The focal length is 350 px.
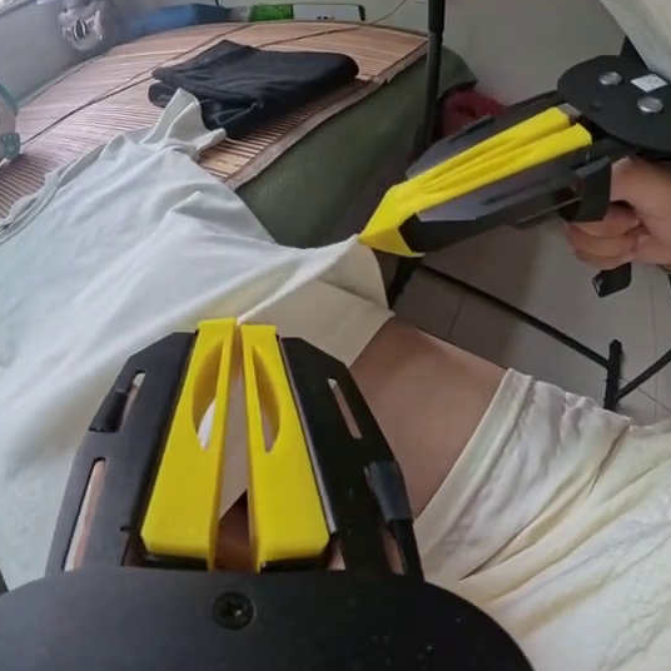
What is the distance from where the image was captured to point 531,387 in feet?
0.896

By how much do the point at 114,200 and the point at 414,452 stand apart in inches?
22.20

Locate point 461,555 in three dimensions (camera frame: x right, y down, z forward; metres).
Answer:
(0.091, 0.140, 0.204)

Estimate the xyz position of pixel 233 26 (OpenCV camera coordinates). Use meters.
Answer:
(-0.341, -1.339, 1.141)

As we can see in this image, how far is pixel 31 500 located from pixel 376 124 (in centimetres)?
82.9

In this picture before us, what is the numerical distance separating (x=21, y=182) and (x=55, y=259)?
0.390m

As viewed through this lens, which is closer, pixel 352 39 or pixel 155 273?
pixel 155 273

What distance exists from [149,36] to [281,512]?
2.160 metres

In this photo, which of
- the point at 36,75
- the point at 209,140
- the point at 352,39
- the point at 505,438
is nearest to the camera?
the point at 505,438

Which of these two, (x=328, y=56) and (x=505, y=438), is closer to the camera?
(x=505, y=438)

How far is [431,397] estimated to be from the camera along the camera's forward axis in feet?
0.880

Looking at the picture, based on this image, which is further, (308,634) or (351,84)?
(351,84)

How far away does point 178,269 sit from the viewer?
0.279 meters

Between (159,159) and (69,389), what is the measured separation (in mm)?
476

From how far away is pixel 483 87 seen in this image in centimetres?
123.4

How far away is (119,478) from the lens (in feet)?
0.201

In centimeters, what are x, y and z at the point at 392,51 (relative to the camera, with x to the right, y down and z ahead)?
(22.0, -82.0, 86.0)

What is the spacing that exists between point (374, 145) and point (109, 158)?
0.546 meters

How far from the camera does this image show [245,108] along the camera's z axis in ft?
1.863

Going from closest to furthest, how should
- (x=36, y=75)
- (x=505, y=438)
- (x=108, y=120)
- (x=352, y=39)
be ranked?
(x=505, y=438), (x=108, y=120), (x=352, y=39), (x=36, y=75)

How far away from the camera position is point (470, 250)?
4.153ft

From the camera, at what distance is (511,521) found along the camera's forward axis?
0.705ft

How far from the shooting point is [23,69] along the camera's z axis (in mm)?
1067
